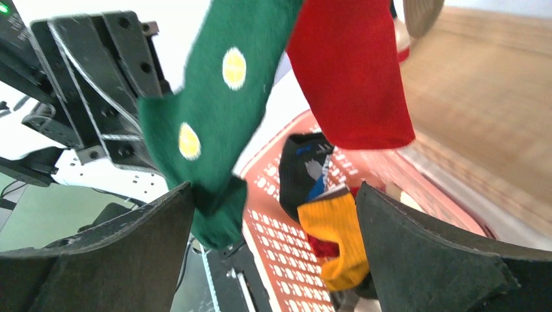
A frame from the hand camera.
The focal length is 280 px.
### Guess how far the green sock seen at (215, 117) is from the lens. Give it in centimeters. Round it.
14

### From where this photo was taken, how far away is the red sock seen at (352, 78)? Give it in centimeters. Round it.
19

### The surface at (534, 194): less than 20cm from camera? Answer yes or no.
no

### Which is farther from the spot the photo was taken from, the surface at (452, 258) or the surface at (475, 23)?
surface at (475, 23)

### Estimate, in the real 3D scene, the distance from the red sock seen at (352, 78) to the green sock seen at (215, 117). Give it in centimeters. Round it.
10

